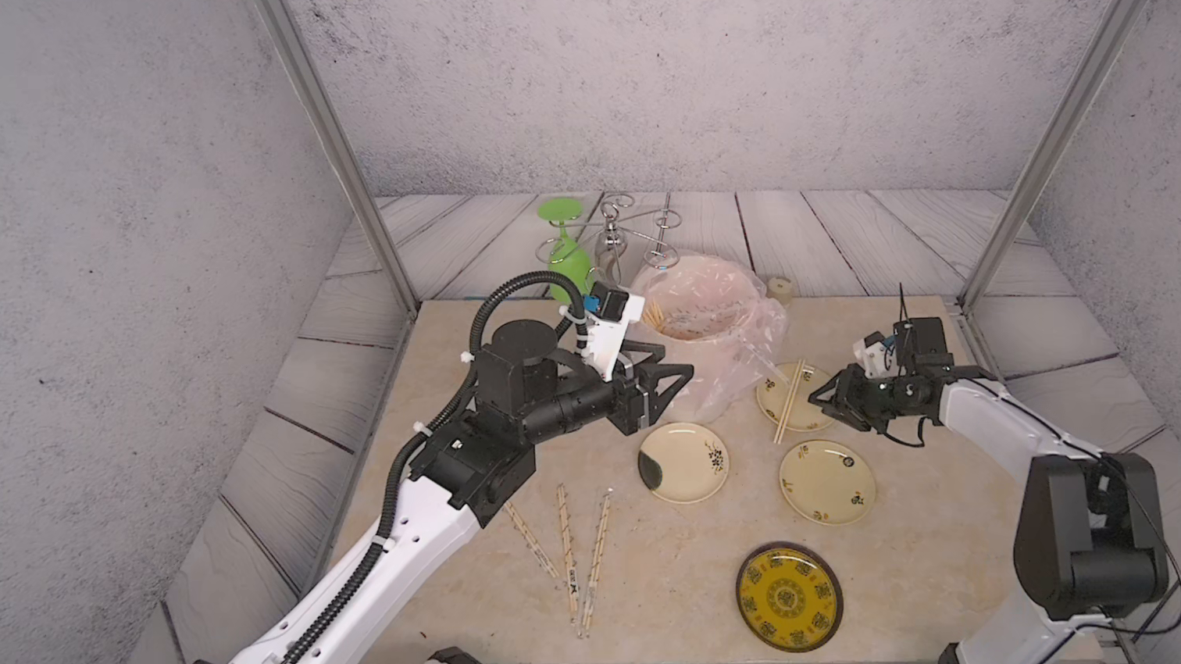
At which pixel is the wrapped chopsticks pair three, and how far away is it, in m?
(584, 624), 0.825 m
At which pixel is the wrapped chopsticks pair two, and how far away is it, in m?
(574, 616), 0.831 m
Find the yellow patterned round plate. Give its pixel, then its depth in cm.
(790, 597), 84.8 cm
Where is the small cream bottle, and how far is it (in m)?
(782, 287), 1.111 m
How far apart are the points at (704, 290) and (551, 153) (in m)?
0.362
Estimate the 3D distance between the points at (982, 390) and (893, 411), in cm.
17.9
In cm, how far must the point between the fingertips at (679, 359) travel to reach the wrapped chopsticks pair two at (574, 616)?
42.9
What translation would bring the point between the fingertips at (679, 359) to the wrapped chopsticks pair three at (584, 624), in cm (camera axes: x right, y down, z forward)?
-12.6, 37.4, 16.6
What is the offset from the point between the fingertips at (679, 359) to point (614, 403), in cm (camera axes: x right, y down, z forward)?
-6.8, 4.2, -6.5
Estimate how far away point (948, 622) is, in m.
0.831
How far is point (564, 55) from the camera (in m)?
0.897
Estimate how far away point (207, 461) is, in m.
0.710
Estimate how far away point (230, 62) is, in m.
0.761
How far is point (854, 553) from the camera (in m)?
0.886
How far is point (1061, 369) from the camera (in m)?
1.004
